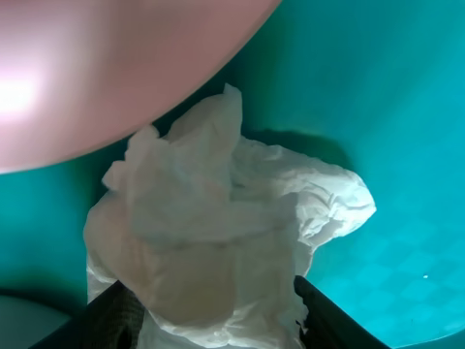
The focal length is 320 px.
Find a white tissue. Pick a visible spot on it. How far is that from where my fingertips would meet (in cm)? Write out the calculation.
Where the fingertips would meet: pixel (211, 286), depth ≈ 9.5 cm
White tissue: pixel (212, 221), depth ≈ 7.6 cm
Ahead = object depth - fingertip depth = 7.6 - 9.5 = -1.9 cm
Right of the fingertips ≈ 0.0 cm
Down from the fingertips ≈ -2.3 cm
Straight-line distance = √(ahead² + right² + down²) = √((-1.9)² + 0.0² + (-2.3)²) = 3.0 cm
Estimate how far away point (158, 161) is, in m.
0.076
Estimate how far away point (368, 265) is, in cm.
12.8
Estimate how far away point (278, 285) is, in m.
0.076
